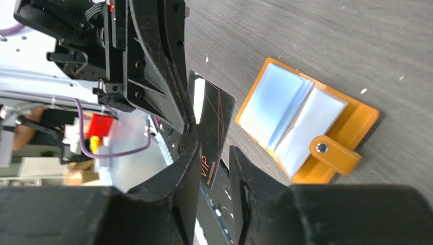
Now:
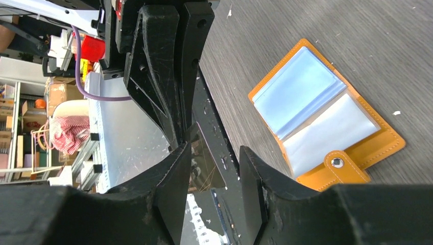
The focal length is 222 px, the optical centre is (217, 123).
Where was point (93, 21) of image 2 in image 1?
[94, 88]
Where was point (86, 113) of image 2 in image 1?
hidden
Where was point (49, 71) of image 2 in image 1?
[65, 159]
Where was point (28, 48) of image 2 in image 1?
[46, 141]
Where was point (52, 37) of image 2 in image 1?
[66, 125]
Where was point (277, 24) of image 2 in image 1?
[245, 54]
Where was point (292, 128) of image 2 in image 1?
[279, 135]
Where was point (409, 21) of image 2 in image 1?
[344, 17]
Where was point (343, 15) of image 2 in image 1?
[294, 30]
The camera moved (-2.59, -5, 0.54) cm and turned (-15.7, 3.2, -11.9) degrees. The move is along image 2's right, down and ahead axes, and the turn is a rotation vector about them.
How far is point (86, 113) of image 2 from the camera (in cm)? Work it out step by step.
Same point in image 1: hidden, so can't triangulate
Depth ≈ 154.1 cm
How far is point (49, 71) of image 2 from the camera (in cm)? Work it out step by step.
Same point in image 1: (65, 159)
Lens distortion: small
With the camera's turn undone = (65, 159) rotated by (15.7, -3.2, 11.9) degrees = (46, 63)
Shift in y = 63 − 71 = -8 px, too small to triangulate
Depth ≈ 151.1 cm
